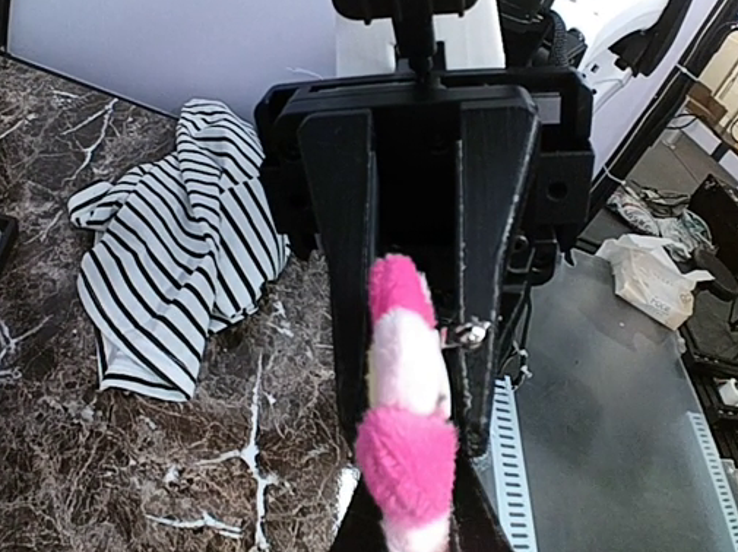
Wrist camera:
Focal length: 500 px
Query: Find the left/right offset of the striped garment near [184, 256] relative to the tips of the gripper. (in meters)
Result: left 0.20 meters
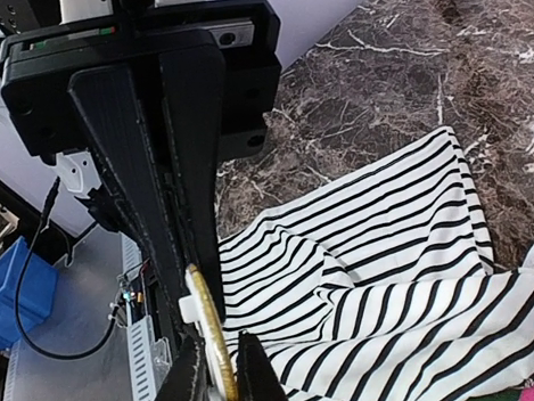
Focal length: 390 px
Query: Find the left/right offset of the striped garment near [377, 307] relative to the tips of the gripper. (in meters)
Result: right 0.11 meters
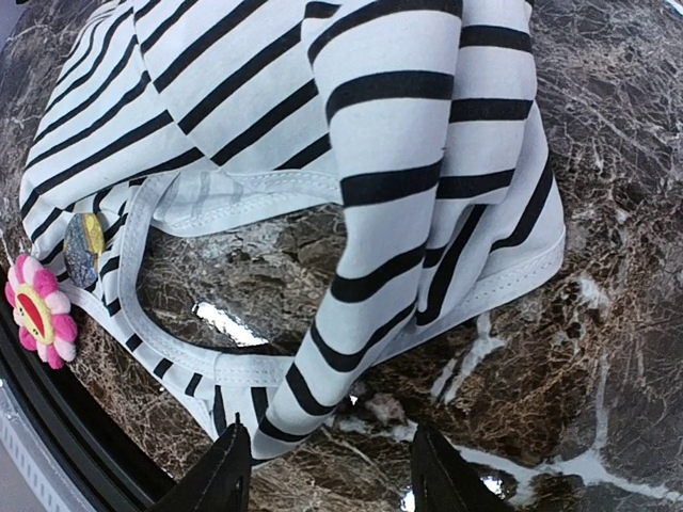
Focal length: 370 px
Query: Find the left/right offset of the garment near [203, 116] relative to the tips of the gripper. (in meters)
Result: left 0.05 meters
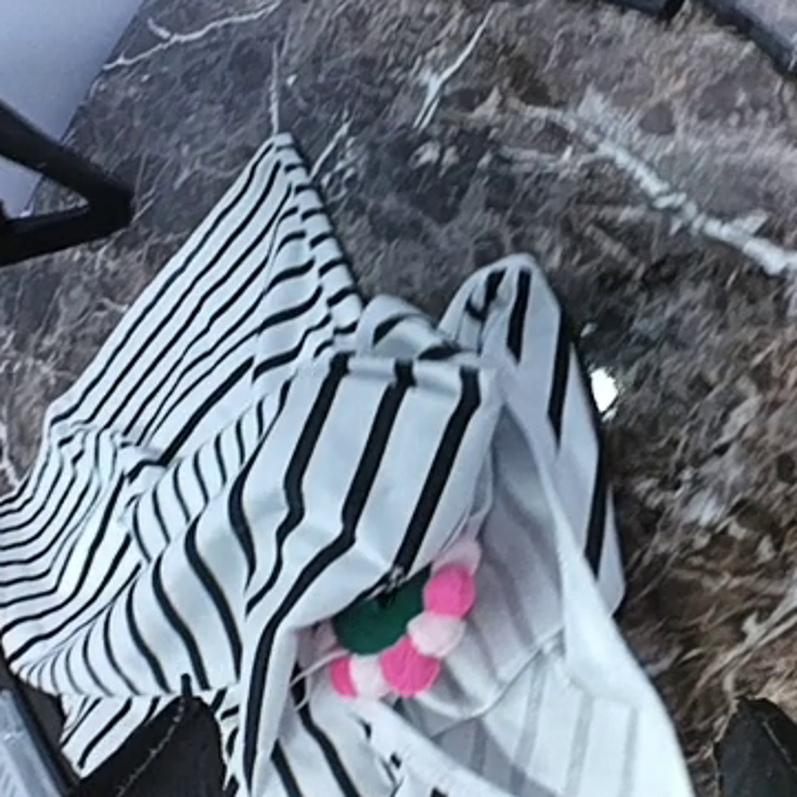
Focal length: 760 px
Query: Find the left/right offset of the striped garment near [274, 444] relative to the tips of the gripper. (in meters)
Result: left 0.06 meters
